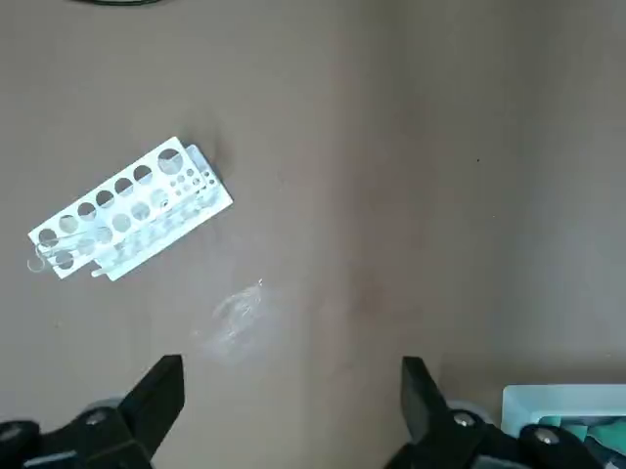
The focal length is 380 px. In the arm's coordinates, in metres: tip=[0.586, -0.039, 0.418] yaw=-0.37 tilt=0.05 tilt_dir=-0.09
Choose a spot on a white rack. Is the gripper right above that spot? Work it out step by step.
White rack: pixel (128, 211)
Spot straight below the gripper: (300, 242)
Gap right in the picture ≈ -0.210 m
Gap up in the picture ≈ 0.052 m
Picture right, in the arm's axes = (cos(yaw), sin(yaw)) = (cos(-0.37), sin(-0.37)) = (0.932, -0.362)
Picture up, in the arm's axes = (-sin(yaw), cos(yaw)) = (0.362, 0.932)
Move = gap right × picture right + gap up × picture up = -0.210 × (0.932, -0.362) + 0.052 × (0.362, 0.932) = (-0.177, 0.124) m
New position = tip + move = (0.586, -0.039) + (-0.177, 0.124) = (0.409, 0.085) m
Distance to move = √((-0.177)² + 0.124²) = 0.216 m
Lined up (within 0.02 m)? 0.216 ≥ 0.02, so no
